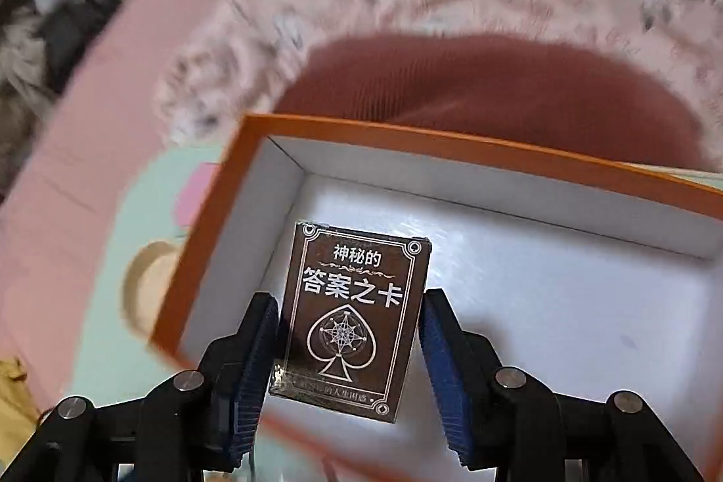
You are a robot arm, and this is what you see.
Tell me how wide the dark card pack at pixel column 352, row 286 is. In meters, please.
My estimate is 0.040m.

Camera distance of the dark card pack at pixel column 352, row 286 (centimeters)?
The dark card pack at pixel column 352, row 286 sits about 11.8cm away.

